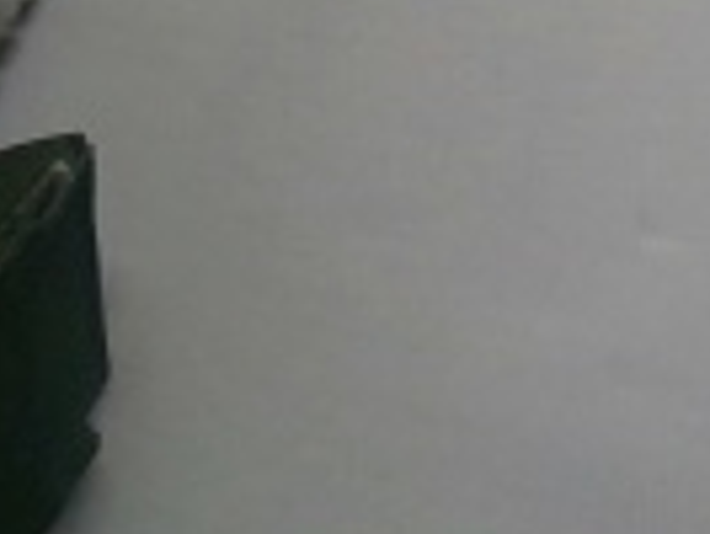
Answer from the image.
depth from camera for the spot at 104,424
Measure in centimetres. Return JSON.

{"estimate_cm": 9.7}

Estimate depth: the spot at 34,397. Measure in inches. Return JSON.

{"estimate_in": 3.2}

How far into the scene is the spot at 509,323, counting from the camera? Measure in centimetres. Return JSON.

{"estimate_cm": 9.5}

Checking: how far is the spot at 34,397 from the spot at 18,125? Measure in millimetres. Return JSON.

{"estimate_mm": 47}

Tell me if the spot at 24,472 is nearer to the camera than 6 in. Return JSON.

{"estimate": true}

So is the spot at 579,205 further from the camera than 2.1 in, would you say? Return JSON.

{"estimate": true}

